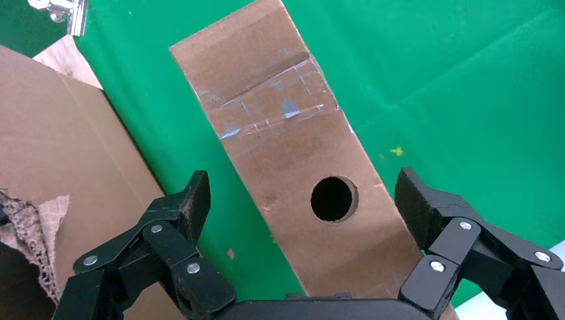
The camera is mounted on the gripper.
<question>Point to any box, then give the depth in mm.</question>
<answer>(280,127), 153 millimeters</answer>
<question>Estimate how far from the lens the spot at pixel (256,81) is. Measure in mm.</question>
<answer>About 152 millimeters.</answer>
